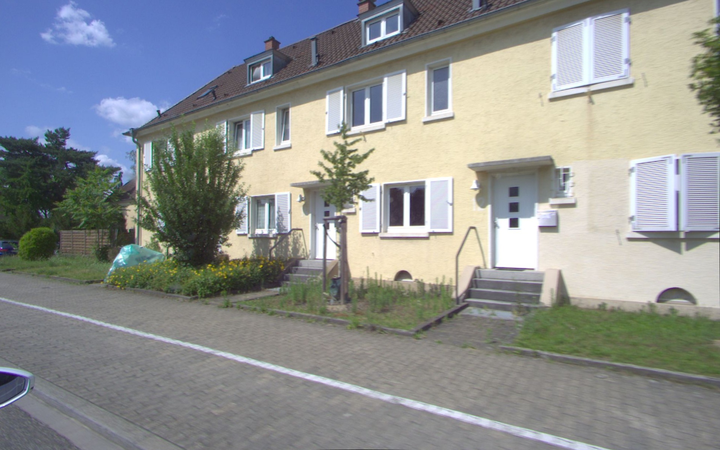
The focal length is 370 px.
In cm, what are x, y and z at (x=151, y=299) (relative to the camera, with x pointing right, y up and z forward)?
(-493, -153, 869)

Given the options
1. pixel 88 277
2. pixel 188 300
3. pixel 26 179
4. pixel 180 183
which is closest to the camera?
pixel 188 300

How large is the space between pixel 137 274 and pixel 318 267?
16.3ft

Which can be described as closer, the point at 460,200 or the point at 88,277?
the point at 460,200

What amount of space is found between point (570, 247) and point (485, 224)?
1.83 meters

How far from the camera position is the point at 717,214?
644cm

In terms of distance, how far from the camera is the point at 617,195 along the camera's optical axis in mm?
7314

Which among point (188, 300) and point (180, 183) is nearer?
point (188, 300)

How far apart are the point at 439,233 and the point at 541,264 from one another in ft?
8.00

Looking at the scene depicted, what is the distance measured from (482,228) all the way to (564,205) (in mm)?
1778

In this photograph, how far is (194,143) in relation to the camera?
35.6 ft

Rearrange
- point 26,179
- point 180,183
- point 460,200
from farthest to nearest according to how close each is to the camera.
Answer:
point 26,179 > point 180,183 > point 460,200

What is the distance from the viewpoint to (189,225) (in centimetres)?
998

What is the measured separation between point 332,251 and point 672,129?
8.54 m

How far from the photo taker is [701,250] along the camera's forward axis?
660cm

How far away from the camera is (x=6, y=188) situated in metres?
39.8

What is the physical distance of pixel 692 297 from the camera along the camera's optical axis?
6.76 metres

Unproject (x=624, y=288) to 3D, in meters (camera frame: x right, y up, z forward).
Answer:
(5.18, -1.06, 7.21)

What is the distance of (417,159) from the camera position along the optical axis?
9.74 metres

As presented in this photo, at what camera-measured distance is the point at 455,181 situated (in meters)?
9.17

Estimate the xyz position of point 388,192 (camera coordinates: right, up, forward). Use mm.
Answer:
(790, 1080, 10425)

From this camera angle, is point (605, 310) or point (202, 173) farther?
point (202, 173)

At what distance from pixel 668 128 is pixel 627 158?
2.56 feet
